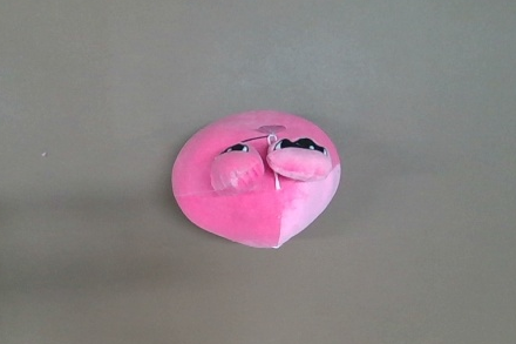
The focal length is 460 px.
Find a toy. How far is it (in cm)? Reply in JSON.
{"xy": [256, 174], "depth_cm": 39.3}
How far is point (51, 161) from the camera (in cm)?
59.2
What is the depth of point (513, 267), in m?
0.594
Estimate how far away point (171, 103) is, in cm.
57.1
